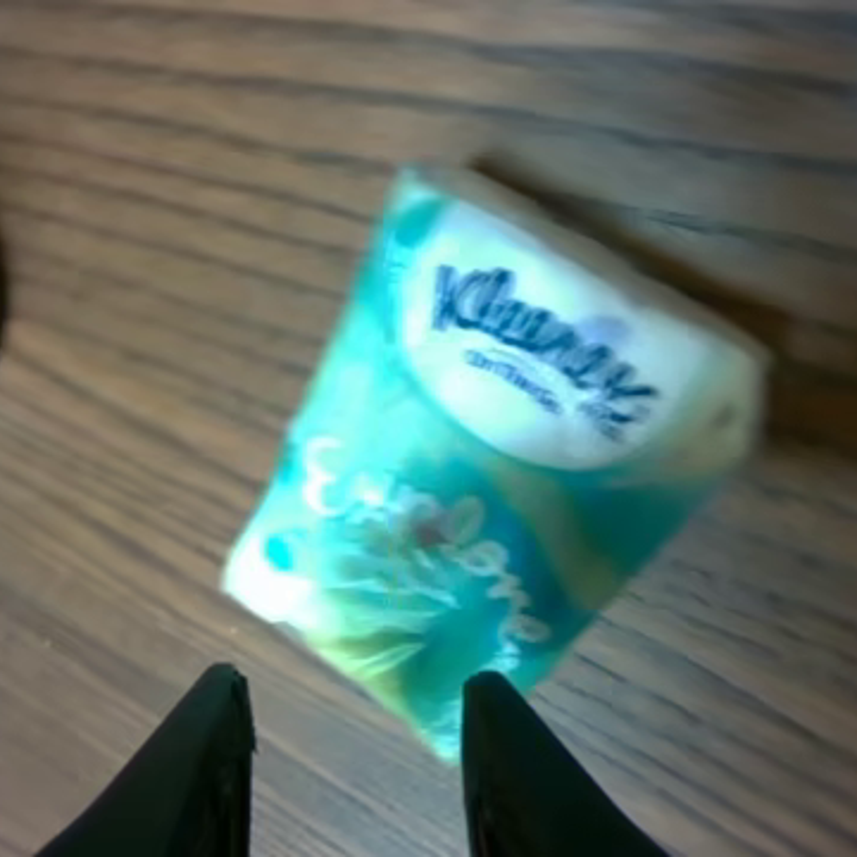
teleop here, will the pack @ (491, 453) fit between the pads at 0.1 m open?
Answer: Yes
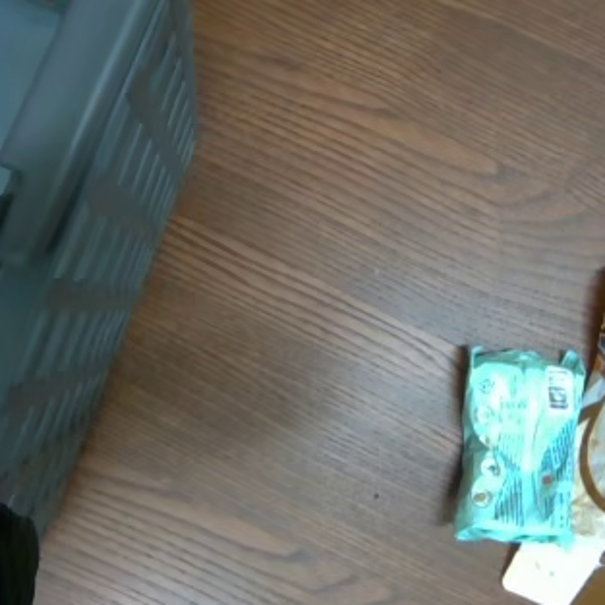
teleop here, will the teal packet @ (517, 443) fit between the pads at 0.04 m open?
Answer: No
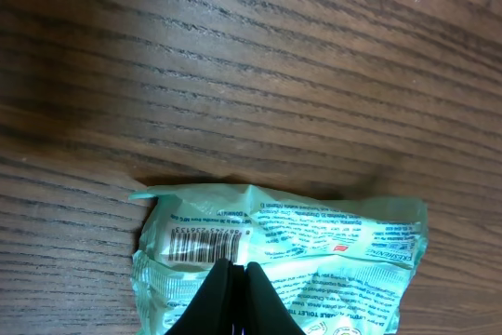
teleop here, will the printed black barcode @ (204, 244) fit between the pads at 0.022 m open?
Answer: Yes
